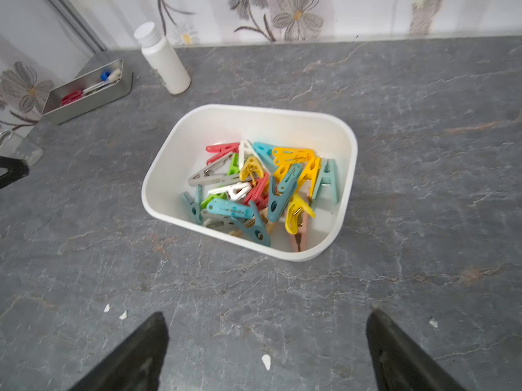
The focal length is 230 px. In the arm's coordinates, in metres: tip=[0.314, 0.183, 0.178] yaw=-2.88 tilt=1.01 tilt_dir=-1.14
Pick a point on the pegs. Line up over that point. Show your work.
Pegs: at (245, 187)
Going straight down, the gripper lands at: (304, 335)
Gap right in the image ≈ -0.059 m
Gap up in the image ≈ 0.154 m
Image right, in the arm's axes = (cos(yaw), sin(yaw)) = (cos(-2.88), sin(-2.88)) = (-0.966, -0.259)
Image up, in the arm's axes = (-sin(yaw), cos(yaw)) = (0.259, -0.966)
Move = gap right · image right + gap up · image up = -0.059 · (-0.966, -0.259) + 0.154 · (0.259, -0.966) = (0.097, -0.133) m
Goal = tip + move = (0.314, 0.183) + (0.097, -0.133) = (0.411, 0.050) m
Length of the move = √(0.097² + (-0.133)²) = 0.165 m
Lined up already (within 0.02 m)? 0.165 ≥ 0.02, so no
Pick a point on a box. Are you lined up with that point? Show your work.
Box: at (185, 140)
Going straight down, the gripper lands at: (304, 335)
Gap right in the image ≈ -0.146 m
Gap up in the image ≈ 0.228 m
Image right, in the arm's axes = (cos(yaw), sin(yaw)) = (cos(-2.88), sin(-2.88)) = (-0.966, -0.259)
Image up, in the arm's axes = (-sin(yaw), cos(yaw)) = (0.259, -0.966)
Move = gap right · image right + gap up · image up = -0.146 · (-0.966, -0.259) + 0.228 · (0.259, -0.966) = (0.200, -0.182) m
Goal = tip + move = (0.314, 0.183) + (0.200, -0.182) = (0.514, 0.001) m
Length of the move = √(0.200² + (-0.182)²) = 0.270 m
Lined up (within 0.02 m)? 0.270 ≥ 0.02, so no
